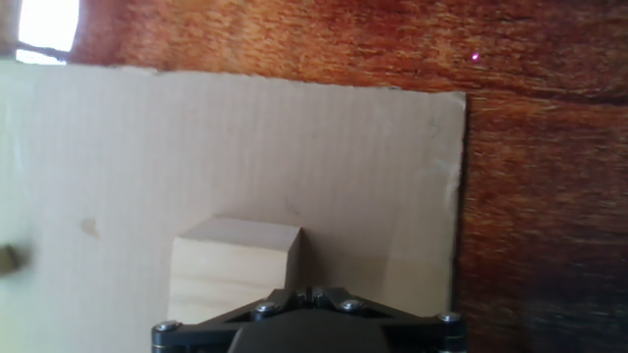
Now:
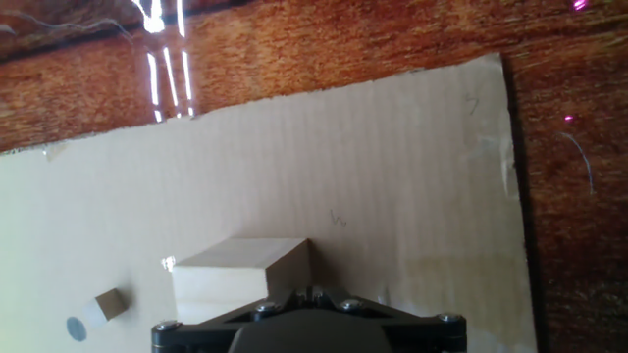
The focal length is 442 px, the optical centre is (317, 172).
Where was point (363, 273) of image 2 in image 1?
[304, 262]
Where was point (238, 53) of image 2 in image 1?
[223, 20]
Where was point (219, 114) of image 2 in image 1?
[188, 77]
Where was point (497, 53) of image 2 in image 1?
[463, 92]
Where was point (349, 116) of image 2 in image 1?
[325, 113]
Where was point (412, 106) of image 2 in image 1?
[384, 118]
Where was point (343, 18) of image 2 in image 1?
[339, 21]
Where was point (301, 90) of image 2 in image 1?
[281, 76]
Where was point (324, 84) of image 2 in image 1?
[305, 77]
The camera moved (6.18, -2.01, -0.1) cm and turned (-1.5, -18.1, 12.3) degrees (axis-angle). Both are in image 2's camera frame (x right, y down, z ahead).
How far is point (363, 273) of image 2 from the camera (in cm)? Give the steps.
Same point in image 1: (304, 262)
Lens distortion: small
Without the rotation = (304, 262) rotated by (1.5, 18.1, -12.3) degrees = (465, 239)
Shift in x = 465 - 363 = 102 px
Pixels from centre = 465 - 317 = 148 px
Depth = (focal length × move right - pixels from centre × move ahead) / shift = (442 × 6.18 - 148 × (-0.1)) / 102 = (2731.56 - (-14.8)) / 102 = 2746.36 / 102 = 26.9 cm
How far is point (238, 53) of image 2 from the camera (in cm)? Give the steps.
Same point in image 1: (223, 20)
Lens distortion: small
Without the rotation = (223, 20) rotated by (1.5, 18.1, -12.3) degrees = (332, 20)
Shift in x = 332 - 238 = 94 px
Pixels from centre = 332 - 317 = 15 px
Depth = (focal length × move right - pixels from centre × move ahead) / shift = (442 × 6.18 - 15 × (-0.1)) / 94 = (2731.56 - (-1.5)) / 94 = 2733.06 / 94 = 29.1 cm
